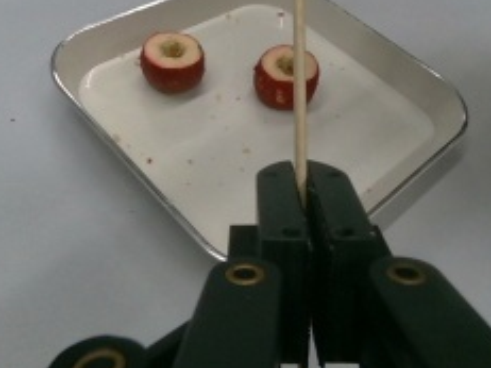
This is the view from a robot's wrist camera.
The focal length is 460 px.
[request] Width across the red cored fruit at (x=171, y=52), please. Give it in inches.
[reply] Just about 1.1 in.
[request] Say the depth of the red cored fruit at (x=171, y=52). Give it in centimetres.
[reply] It's 21.7 cm away.
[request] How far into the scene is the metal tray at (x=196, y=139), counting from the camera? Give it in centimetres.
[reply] Close to 20.2 cm.
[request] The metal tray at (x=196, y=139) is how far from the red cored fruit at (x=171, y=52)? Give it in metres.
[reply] Roughly 0.047 m.
